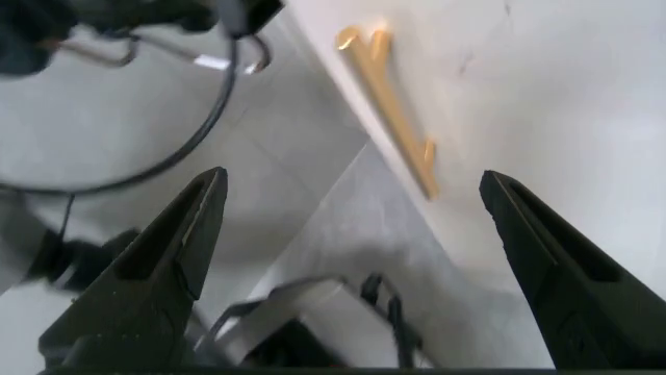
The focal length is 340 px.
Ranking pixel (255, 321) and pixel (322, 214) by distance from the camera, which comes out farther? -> pixel (322, 214)
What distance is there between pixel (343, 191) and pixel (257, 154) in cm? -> 30.7 cm
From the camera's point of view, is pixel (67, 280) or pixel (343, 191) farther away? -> pixel (343, 191)
